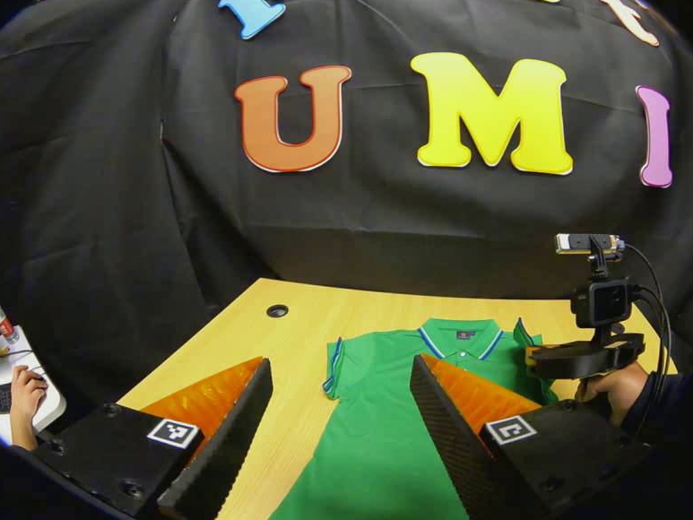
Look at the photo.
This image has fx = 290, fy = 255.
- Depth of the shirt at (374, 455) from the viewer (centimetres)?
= 29.2
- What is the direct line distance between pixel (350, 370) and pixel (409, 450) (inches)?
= 7.5
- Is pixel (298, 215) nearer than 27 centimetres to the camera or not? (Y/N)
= N.
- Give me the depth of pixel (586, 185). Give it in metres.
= 0.430
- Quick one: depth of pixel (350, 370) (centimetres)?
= 45.2
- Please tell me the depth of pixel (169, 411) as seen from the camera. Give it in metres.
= 0.083
